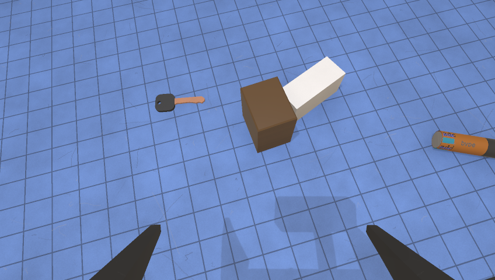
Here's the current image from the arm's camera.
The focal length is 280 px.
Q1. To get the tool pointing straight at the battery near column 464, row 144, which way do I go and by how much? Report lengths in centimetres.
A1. right: 19.9; up: 0.2

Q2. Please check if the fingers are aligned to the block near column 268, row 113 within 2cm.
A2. no

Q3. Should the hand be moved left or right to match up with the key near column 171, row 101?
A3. left

